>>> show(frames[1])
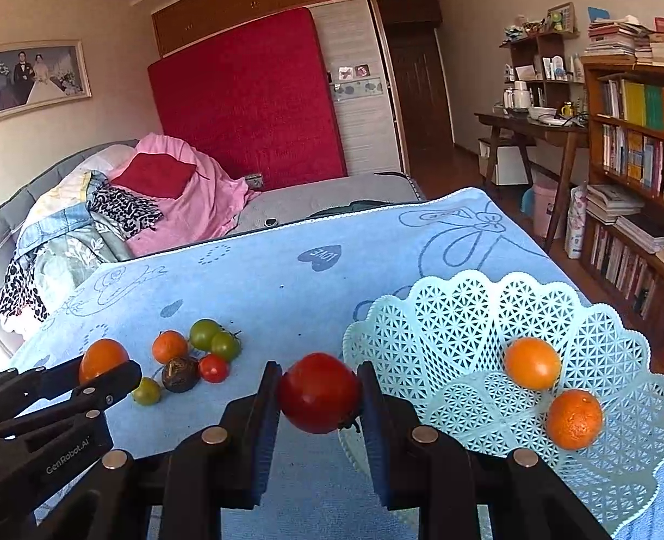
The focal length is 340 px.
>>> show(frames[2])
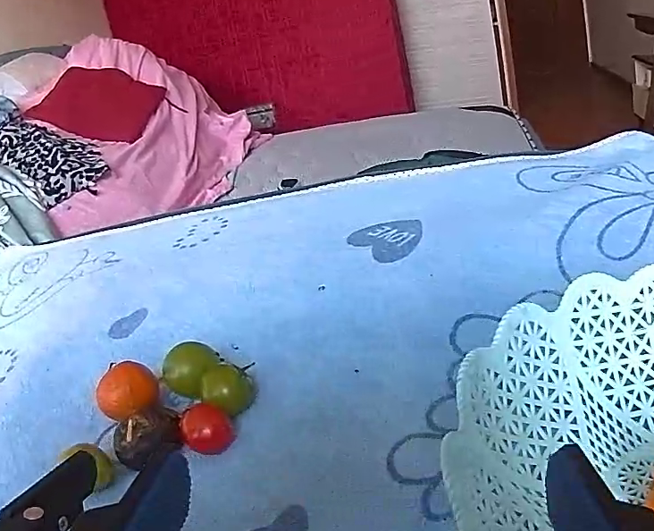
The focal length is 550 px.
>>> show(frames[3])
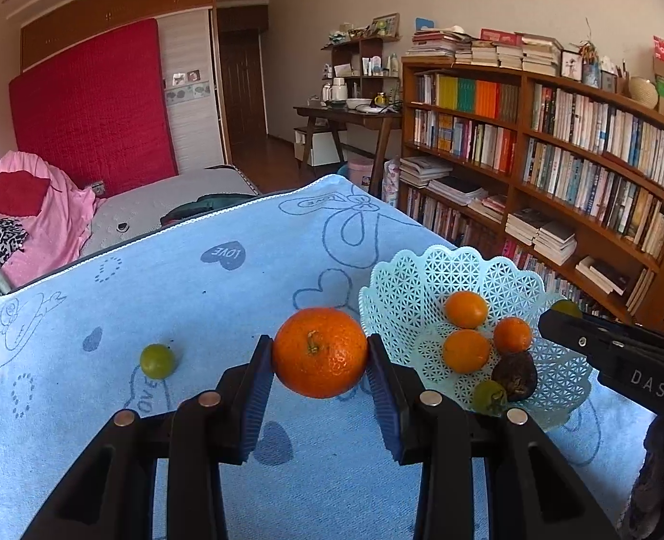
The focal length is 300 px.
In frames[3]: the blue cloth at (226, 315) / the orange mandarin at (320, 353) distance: 9.0in
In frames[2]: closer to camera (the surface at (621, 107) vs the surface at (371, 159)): the surface at (371, 159)
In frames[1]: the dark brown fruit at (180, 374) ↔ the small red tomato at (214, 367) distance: 1.4in
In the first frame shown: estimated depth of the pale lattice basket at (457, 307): 9.9in
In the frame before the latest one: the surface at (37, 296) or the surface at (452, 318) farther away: the surface at (37, 296)
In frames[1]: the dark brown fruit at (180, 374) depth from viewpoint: 10.7in
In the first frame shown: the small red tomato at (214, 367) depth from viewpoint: 10.9in
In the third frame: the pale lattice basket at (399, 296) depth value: 11.1in
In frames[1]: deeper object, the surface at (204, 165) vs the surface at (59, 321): the surface at (204, 165)
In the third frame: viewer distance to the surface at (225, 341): 10.8in
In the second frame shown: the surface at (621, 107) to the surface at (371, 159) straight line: 99.7in
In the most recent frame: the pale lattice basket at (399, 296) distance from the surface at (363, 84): 88.5in
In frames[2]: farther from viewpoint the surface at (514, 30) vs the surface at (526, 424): the surface at (514, 30)
